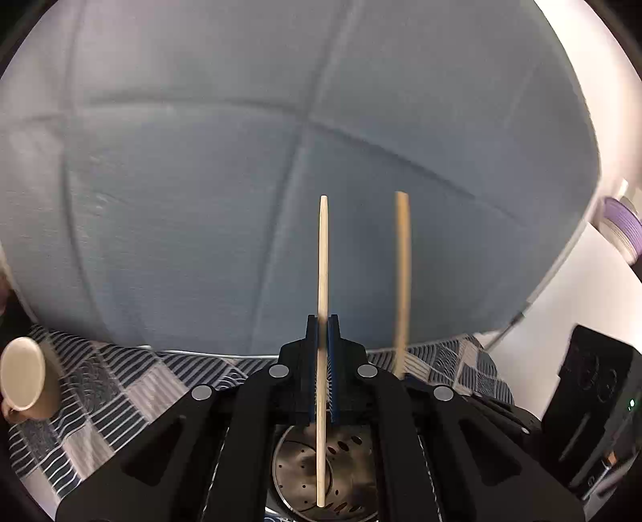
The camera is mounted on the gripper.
> Distance between point (209,221) and point (116,271) please
In centimetres, please.
11.8
> Depth estimate for point (469,95), please. In centimetres, please.
15.3
> Give me the difference in range between point (209,221) and point (219,82), the first being farther. In centimetres, please.
6.4
